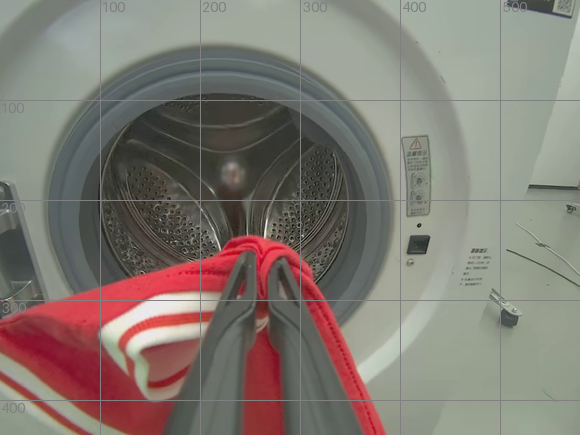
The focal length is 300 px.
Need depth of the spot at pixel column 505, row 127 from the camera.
Roughly 0.248m.
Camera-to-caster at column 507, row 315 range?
Roughly 0.902m.
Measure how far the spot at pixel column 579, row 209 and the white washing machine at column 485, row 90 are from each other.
Roughly 2.405m.
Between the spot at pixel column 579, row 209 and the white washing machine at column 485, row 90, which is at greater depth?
The spot at pixel column 579, row 209.
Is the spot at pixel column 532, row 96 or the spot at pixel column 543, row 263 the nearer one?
The spot at pixel column 532, row 96.
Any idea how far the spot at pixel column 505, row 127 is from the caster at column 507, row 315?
Roughly 0.878m.
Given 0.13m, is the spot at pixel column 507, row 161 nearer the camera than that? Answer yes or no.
No.
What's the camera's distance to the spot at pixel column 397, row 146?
Roughly 0.256m.
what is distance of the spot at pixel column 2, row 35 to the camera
Roughly 0.170m.
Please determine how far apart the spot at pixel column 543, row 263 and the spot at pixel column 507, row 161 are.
Roughly 1.359m.
